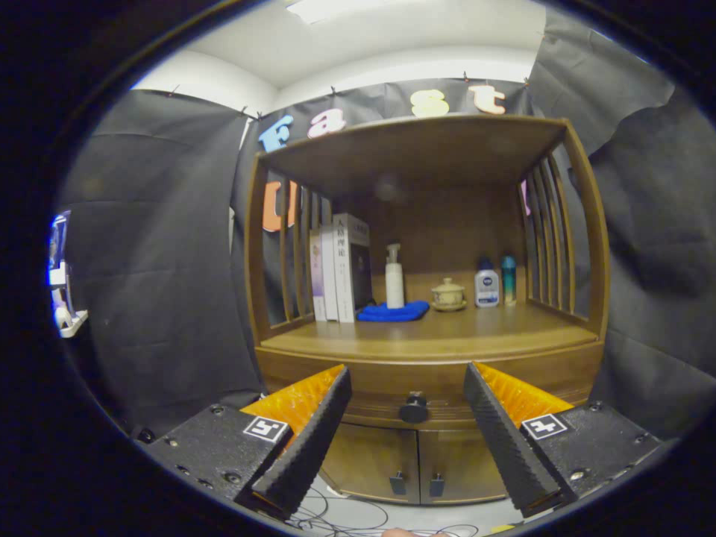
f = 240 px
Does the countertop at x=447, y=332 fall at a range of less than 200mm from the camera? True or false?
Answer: false
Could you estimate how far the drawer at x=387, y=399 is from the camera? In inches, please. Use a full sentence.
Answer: The range from the camera to the drawer at x=387, y=399 is 10.8in.
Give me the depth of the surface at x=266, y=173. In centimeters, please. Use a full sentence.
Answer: The surface at x=266, y=173 has a depth from the camera of 41.2cm.
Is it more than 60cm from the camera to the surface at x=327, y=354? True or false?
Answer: false
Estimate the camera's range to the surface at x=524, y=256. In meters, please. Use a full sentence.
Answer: The estimated depth of the surface at x=524, y=256 from the camera is 0.507m.
